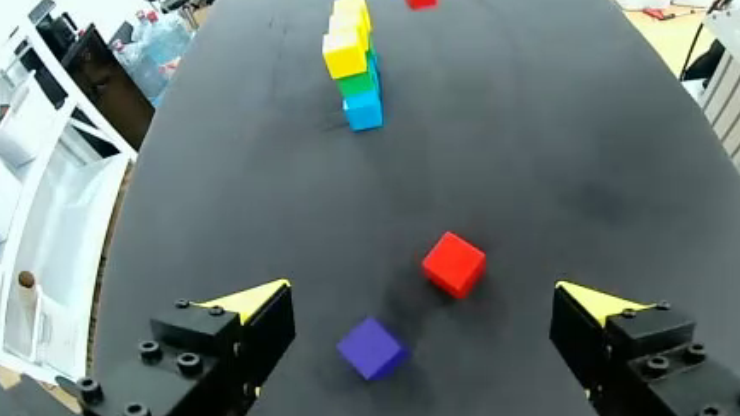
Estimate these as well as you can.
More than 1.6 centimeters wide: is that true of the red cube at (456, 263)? Yes
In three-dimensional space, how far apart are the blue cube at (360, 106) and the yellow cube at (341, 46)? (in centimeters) 6.0 centimeters
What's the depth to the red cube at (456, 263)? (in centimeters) 22.5 centimeters
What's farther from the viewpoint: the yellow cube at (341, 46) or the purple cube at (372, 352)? The yellow cube
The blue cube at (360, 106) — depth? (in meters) 0.320 meters
